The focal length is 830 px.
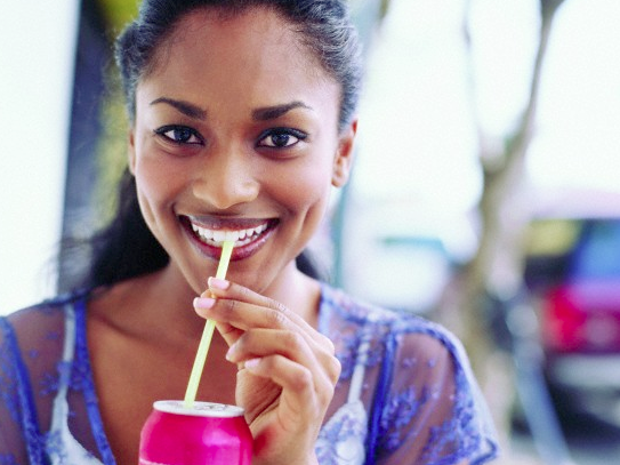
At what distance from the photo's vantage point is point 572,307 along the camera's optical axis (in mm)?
5960

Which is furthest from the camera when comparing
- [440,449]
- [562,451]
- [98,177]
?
[562,451]

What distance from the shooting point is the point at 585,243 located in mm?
5942

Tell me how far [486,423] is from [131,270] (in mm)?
847

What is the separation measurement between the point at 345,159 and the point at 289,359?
63 centimetres

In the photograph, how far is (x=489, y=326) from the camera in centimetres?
458

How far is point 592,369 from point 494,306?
6.12 ft

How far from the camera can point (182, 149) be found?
1.41 metres

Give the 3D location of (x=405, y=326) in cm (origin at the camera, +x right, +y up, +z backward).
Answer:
(21, -20, -178)

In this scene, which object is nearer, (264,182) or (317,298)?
(264,182)

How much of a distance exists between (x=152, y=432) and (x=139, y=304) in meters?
0.69

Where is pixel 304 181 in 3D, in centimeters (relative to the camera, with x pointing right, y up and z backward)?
(-1, 9, -144)

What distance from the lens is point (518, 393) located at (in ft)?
20.4

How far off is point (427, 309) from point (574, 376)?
161 inches

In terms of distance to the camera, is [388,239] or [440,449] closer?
[440,449]

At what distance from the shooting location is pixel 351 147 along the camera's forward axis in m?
1.71

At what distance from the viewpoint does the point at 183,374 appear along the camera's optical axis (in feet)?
5.46

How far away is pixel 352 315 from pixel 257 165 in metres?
0.54

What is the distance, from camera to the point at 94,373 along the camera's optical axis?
1.65 m

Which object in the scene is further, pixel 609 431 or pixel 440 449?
pixel 609 431

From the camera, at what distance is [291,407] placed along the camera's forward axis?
1.19 metres

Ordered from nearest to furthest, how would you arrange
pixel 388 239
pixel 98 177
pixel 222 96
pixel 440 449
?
pixel 222 96, pixel 440 449, pixel 98 177, pixel 388 239

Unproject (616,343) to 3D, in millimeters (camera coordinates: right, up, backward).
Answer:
(2190, -793, -5922)
